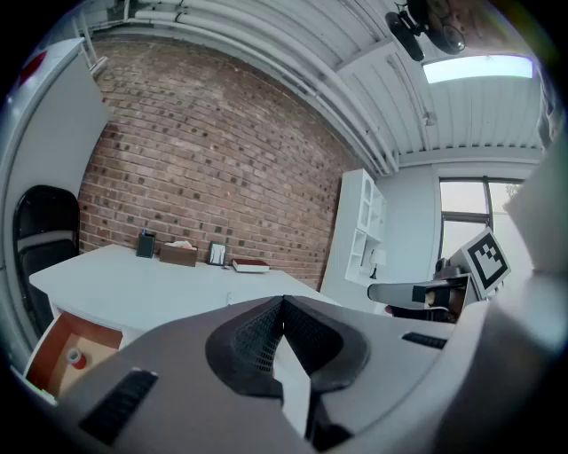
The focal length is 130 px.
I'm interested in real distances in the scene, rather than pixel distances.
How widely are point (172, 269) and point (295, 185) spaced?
109.4cm

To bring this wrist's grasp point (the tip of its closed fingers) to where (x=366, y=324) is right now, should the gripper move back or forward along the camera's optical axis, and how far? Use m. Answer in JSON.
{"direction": "back", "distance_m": 0.053}

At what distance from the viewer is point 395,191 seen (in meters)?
1.945

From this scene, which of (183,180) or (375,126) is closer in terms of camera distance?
(183,180)

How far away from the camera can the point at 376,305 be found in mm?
910

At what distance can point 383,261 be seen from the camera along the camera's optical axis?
1.402 meters

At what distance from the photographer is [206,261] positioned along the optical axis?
79.9 centimetres

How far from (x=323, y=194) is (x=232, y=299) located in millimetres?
1301

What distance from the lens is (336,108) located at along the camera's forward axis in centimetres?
131.5

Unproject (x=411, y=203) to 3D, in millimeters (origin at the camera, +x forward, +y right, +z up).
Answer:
(1713, 2021, 400)

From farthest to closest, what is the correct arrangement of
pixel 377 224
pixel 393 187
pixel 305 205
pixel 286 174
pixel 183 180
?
pixel 393 187 > pixel 377 224 > pixel 305 205 > pixel 286 174 > pixel 183 180

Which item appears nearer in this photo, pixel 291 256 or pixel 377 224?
pixel 291 256

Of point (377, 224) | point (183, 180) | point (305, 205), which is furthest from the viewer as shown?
point (377, 224)

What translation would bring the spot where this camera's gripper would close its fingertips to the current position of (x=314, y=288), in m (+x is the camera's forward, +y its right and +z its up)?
(1.310, 0.300, -0.631)

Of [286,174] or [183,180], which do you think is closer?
[183,180]

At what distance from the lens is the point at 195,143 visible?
706 mm

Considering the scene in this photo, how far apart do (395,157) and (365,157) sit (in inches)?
25.36

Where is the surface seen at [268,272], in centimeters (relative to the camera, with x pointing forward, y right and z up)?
(95.9, -13.9, -33.2)

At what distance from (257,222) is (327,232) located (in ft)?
2.777

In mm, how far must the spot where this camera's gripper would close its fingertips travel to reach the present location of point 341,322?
52

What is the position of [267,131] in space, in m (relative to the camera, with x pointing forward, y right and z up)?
(0.999, -0.168, 0.826)

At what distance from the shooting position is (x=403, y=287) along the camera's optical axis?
134mm

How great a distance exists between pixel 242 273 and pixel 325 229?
1003 millimetres

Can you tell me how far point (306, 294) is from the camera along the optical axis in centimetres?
69.4

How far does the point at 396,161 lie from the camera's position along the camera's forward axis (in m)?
1.891

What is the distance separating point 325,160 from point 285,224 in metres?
0.918

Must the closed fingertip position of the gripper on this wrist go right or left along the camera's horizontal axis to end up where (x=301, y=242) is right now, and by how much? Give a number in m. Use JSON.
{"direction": "right", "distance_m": 0.126}
